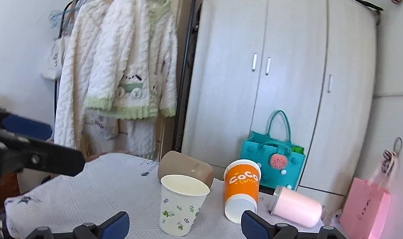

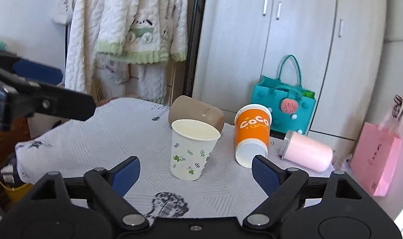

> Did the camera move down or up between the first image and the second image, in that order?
Down
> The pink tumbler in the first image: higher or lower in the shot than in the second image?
Lower
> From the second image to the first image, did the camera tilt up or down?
Up
